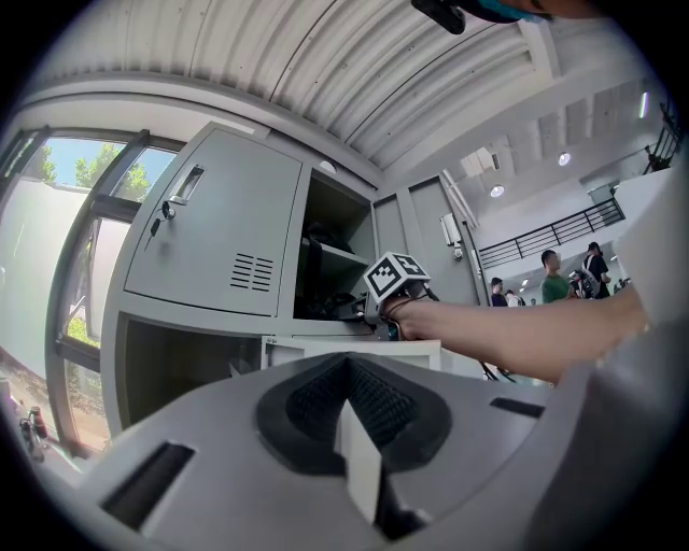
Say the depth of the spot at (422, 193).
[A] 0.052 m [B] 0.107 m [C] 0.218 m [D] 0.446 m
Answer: D
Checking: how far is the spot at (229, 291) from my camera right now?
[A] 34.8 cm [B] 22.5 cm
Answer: B
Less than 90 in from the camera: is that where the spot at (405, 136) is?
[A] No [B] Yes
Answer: B
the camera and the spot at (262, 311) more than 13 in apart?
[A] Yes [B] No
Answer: B
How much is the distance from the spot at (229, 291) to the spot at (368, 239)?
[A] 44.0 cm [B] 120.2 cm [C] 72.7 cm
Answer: A
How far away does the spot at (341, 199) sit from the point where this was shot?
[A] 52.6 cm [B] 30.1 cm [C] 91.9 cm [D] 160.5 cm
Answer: A
